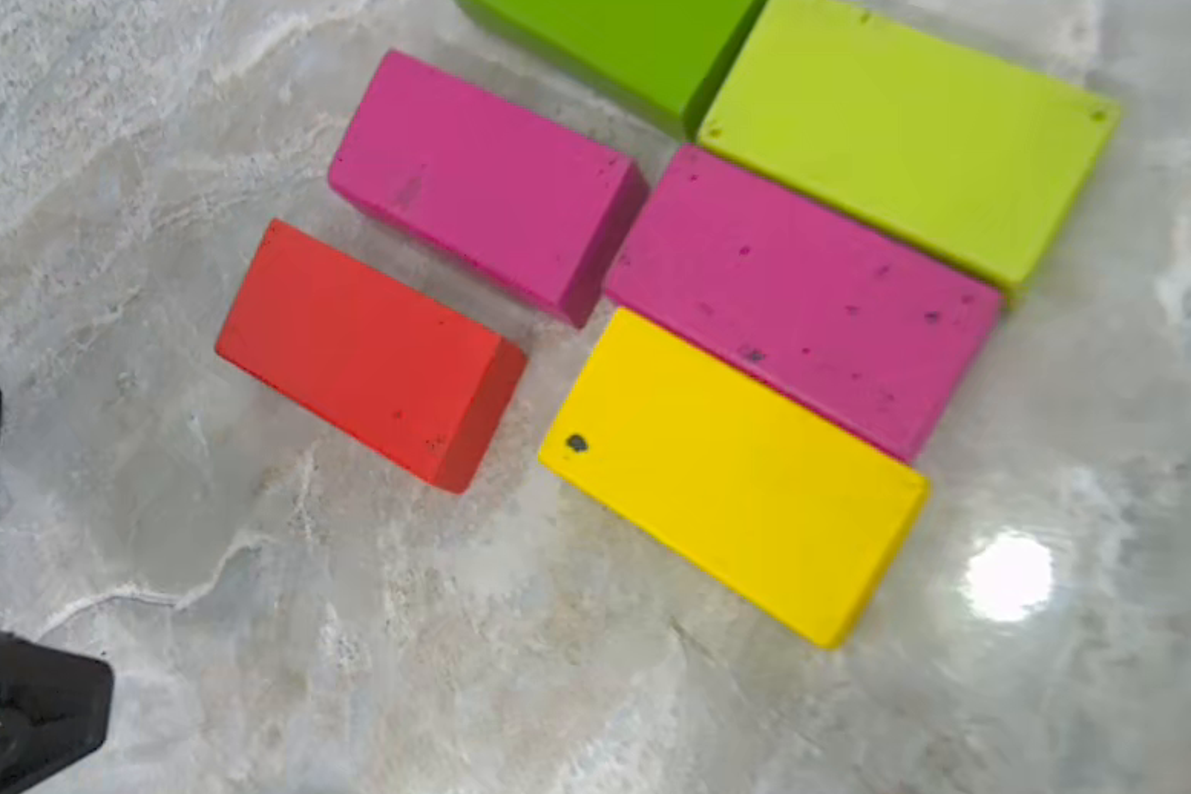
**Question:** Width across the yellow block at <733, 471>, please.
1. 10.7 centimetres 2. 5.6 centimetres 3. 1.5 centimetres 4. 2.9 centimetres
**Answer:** 4

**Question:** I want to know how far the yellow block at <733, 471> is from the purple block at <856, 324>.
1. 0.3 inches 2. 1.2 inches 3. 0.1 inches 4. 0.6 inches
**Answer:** 2

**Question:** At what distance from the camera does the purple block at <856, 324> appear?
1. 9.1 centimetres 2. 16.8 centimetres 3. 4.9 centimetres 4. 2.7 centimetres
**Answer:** 2

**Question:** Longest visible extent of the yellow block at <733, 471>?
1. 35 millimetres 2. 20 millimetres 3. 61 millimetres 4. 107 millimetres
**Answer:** 3

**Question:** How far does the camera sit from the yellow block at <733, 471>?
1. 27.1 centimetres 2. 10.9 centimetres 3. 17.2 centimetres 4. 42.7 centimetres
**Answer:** 3

